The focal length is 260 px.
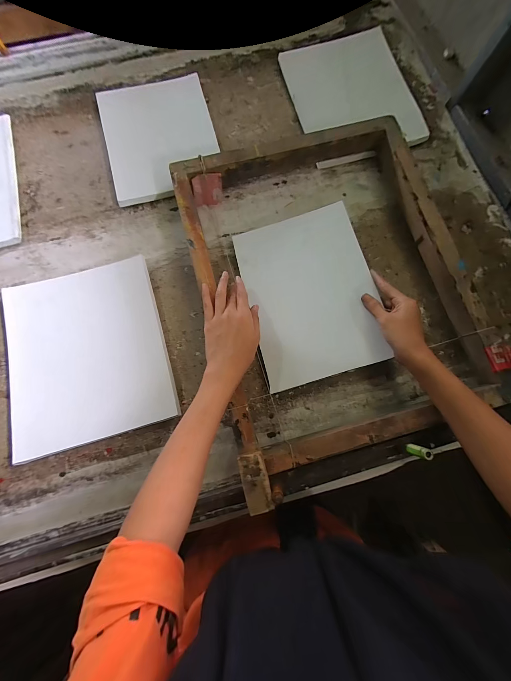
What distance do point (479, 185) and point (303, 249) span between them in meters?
0.373

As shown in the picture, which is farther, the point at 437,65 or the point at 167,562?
the point at 437,65

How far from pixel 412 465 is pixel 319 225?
1.102 m

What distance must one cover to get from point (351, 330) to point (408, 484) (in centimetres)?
104.1

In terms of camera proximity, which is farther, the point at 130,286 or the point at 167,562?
the point at 130,286

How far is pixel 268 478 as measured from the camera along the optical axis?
0.337 metres

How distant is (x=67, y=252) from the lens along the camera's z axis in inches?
18.31

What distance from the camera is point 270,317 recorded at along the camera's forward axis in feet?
1.368

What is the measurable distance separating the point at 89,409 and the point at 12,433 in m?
0.104

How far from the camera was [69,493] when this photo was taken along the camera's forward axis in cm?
38.2

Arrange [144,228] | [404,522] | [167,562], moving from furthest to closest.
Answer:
[404,522]
[144,228]
[167,562]

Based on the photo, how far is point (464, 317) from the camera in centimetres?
39.1

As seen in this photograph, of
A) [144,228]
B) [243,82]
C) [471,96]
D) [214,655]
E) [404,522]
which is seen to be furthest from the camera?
[404,522]

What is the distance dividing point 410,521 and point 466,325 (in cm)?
102.3

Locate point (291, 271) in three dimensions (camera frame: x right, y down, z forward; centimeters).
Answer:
(6.0, -11.5, 43.7)

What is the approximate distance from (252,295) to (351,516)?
117.8cm

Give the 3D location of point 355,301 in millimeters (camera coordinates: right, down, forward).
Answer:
(153, -60, 402)

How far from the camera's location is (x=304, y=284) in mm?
429

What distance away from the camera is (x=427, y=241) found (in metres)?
0.424

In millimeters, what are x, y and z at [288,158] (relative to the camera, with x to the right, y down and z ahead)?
(57, -319, 460)

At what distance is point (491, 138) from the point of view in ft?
2.481

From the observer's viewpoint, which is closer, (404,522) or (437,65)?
(437,65)

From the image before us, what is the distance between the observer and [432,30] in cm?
83.3
